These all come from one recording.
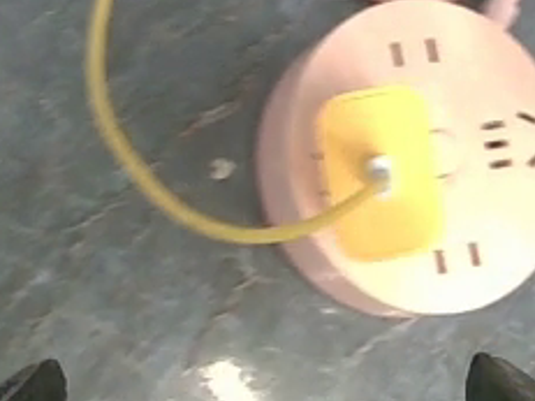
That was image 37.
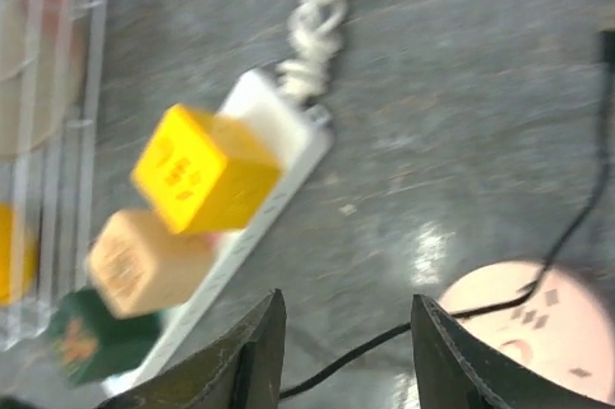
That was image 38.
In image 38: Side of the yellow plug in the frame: left.
